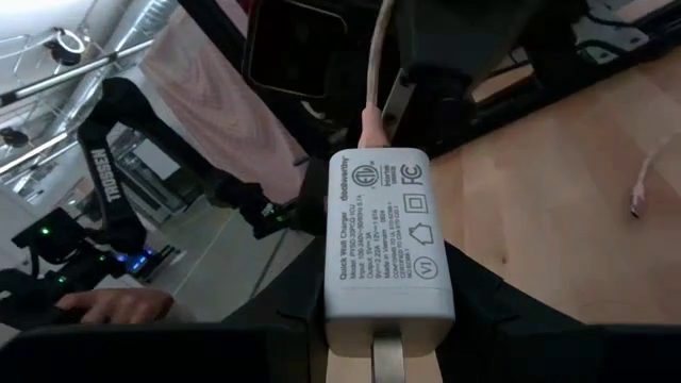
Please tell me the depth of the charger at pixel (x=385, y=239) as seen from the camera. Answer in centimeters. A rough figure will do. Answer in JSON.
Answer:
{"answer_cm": 8}
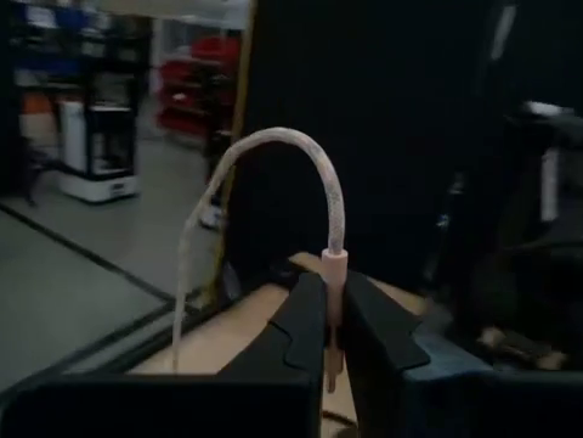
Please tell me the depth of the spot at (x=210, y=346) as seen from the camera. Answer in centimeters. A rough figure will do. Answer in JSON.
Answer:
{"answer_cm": 60}
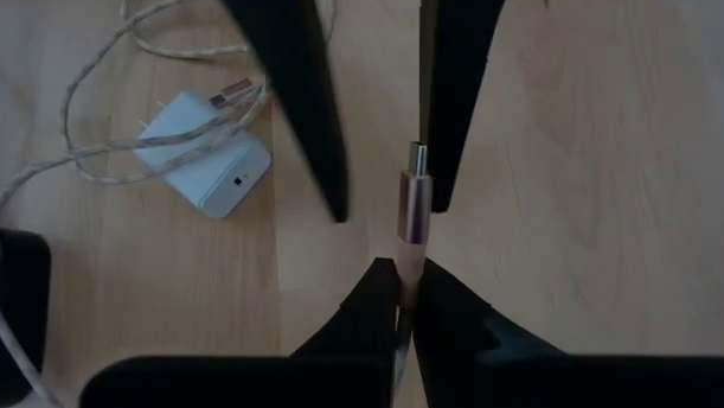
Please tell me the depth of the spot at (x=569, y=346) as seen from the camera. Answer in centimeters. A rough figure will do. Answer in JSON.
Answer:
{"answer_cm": 17}
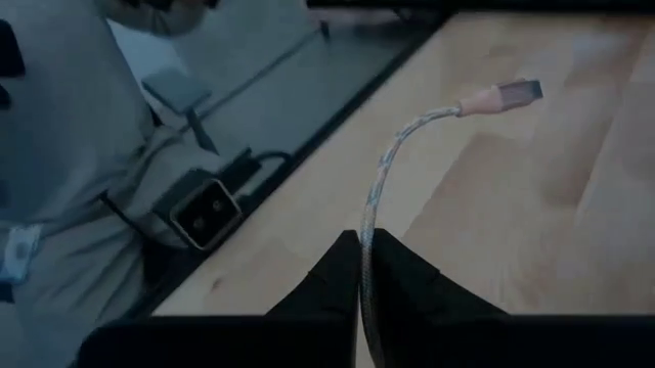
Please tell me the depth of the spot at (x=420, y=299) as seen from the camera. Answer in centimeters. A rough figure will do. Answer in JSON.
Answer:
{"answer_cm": 6}
